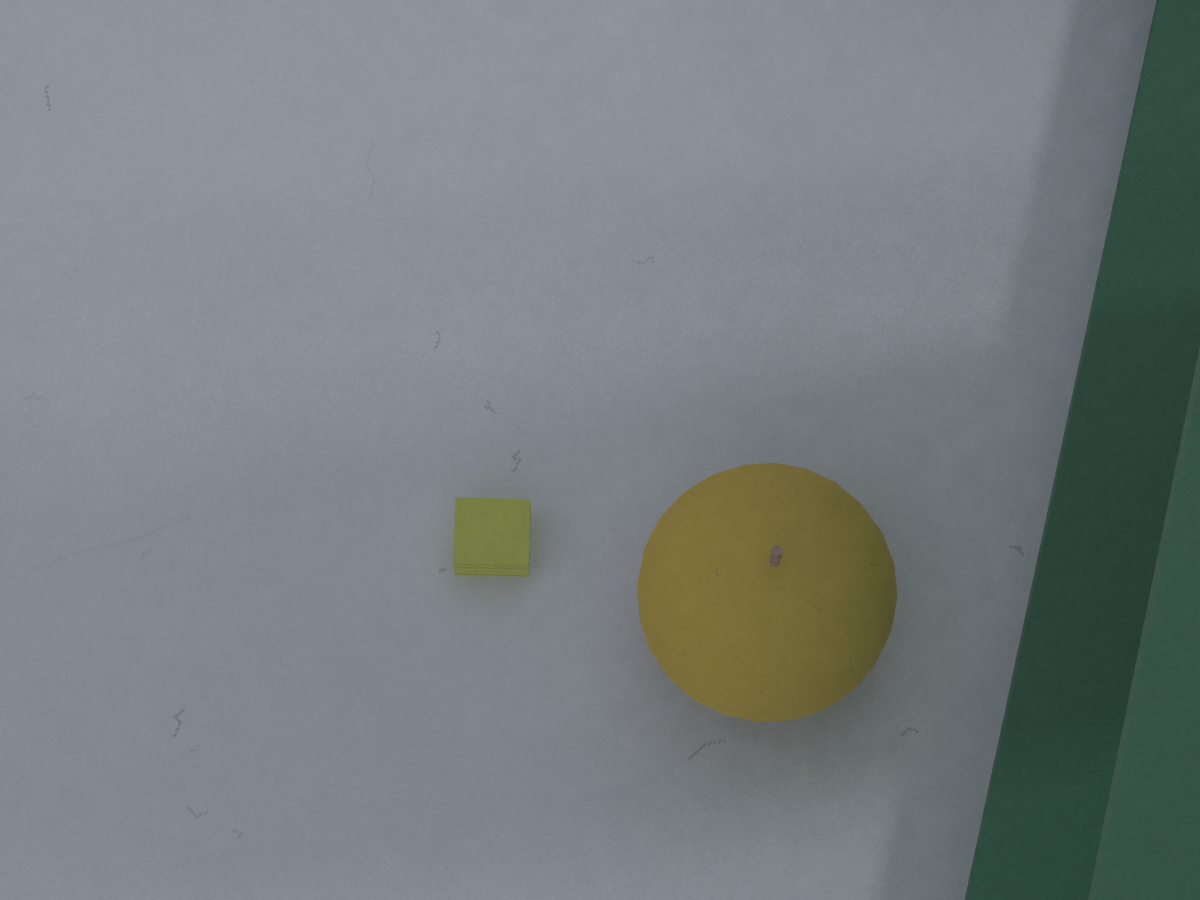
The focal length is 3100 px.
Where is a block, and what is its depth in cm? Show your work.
Position in the image: (492, 537)
Opposite edges: (491, 575), (492, 498)
Size in the image = sqrt((492 - 491)^2 + (575 - 498)^2) = 77 px
Real size ≈ 1.9 cm
Distance from the camera = focal length * real size / size in the image = 3100 * 1.9 / 77 = 76.5 cm
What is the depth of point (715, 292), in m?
0.792
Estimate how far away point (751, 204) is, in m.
0.799
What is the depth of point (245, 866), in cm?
74.7
